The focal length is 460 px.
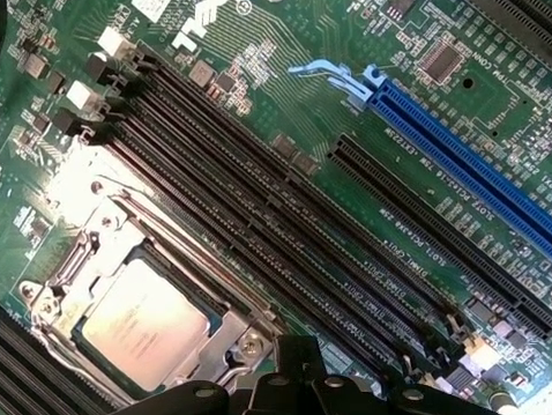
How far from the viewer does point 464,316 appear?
14.9 cm

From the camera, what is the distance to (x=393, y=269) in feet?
0.496

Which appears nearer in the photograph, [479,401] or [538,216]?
[538,216]

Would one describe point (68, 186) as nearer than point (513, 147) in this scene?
No

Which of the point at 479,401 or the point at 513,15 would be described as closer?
the point at 513,15

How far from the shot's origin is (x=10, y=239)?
17.9 cm

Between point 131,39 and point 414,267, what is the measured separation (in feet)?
0.407

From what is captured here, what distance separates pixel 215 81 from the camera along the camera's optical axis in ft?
0.510

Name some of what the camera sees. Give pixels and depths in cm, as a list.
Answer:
- metal-framed socket (77,253): 16.9 cm
- motherboard (270,78): 15.2 cm
- cpu (141,326): 16.6 cm

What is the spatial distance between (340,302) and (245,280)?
0.034 m

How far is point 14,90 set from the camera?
16.9cm

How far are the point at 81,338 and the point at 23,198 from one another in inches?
2.36

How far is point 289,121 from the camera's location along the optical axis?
153mm

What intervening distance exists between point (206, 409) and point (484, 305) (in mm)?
100

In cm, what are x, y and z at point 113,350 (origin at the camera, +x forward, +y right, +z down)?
(17.0, -6.3, 5.5)

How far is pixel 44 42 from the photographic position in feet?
0.534

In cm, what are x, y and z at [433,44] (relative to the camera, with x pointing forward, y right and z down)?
(14.2, 4.8, -4.9)

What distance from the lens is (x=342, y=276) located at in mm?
154
